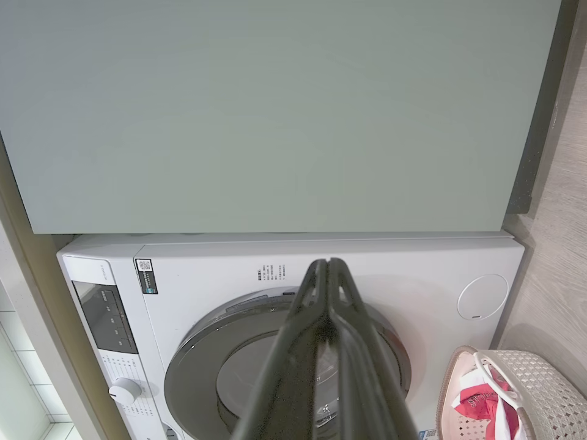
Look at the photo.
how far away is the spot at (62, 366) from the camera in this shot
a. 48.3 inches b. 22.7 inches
b. 22.7 inches
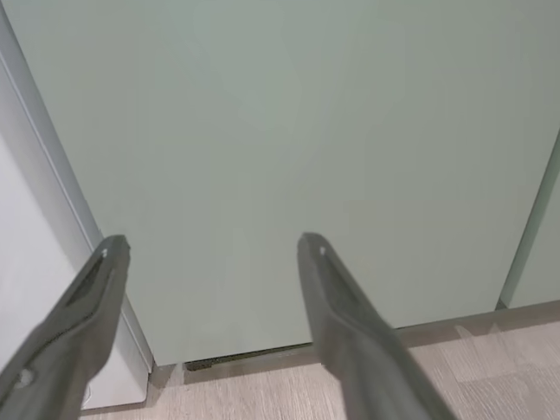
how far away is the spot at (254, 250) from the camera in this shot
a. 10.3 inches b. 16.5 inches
b. 16.5 inches
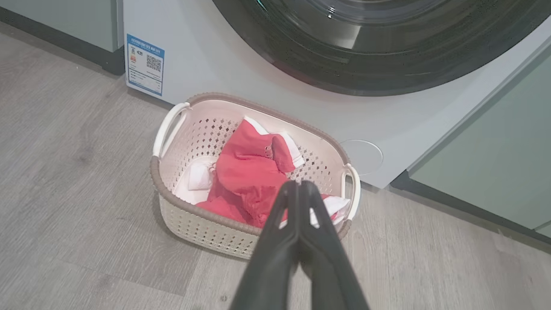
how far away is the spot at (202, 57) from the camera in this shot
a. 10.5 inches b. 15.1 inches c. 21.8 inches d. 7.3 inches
c. 21.8 inches
